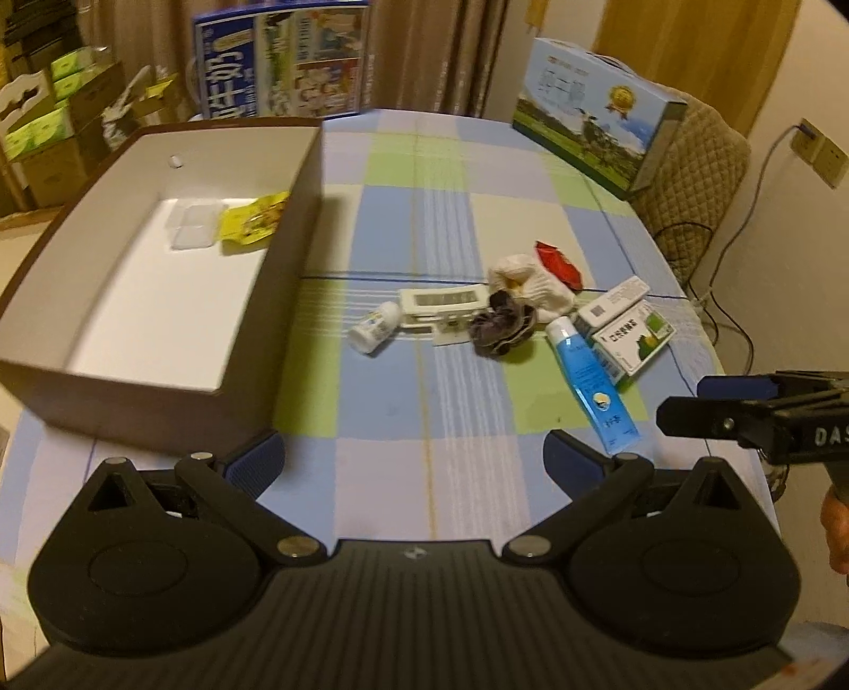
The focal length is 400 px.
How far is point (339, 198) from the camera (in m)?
0.47
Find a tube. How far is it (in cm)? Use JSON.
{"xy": [585, 374], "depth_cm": 33.9}
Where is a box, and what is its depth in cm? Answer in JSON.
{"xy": [133, 341], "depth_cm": 31.0}
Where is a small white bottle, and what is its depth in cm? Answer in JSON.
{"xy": [378, 324], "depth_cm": 33.3}
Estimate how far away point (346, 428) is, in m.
0.30
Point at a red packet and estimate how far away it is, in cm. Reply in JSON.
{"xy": [549, 255], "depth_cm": 41.6}
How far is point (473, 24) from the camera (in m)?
1.08
